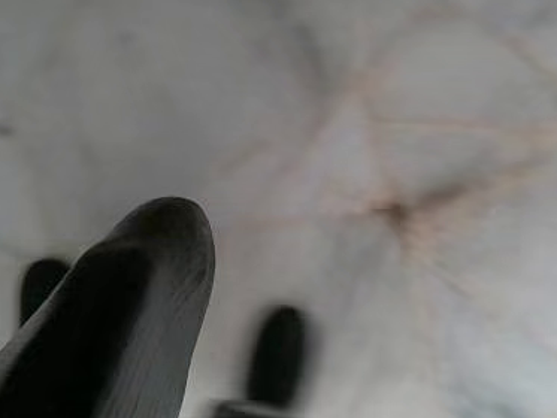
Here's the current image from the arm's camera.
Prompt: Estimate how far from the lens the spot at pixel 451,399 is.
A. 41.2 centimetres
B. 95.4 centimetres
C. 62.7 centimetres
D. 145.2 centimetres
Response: C

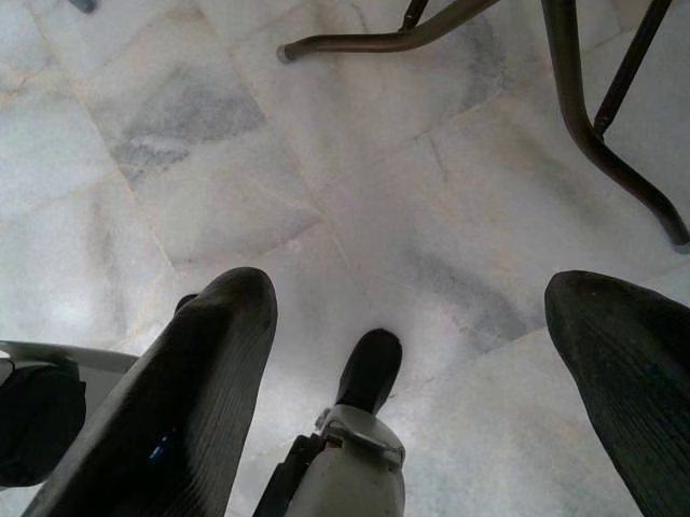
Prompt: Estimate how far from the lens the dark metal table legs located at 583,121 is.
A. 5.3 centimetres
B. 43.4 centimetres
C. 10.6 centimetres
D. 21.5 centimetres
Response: B

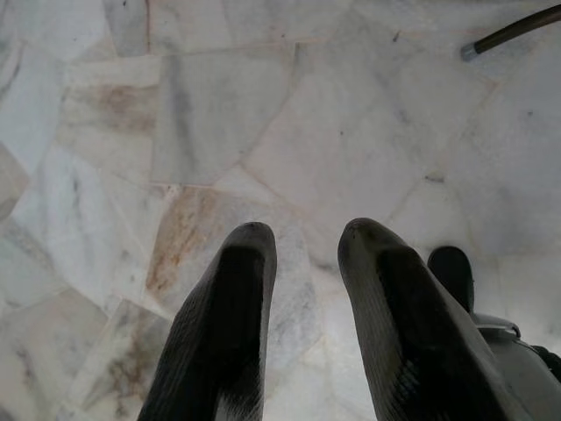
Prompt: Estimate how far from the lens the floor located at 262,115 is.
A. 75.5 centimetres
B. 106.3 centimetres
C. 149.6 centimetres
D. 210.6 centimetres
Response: A

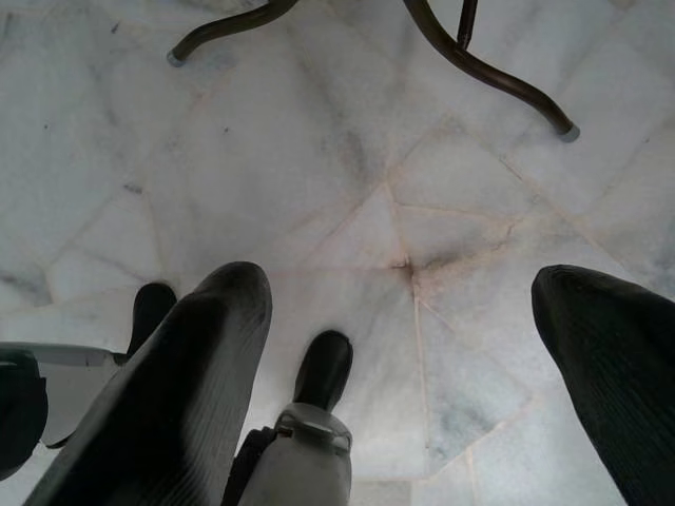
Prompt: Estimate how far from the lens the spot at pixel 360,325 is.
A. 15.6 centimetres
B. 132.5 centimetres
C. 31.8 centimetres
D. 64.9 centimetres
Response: D

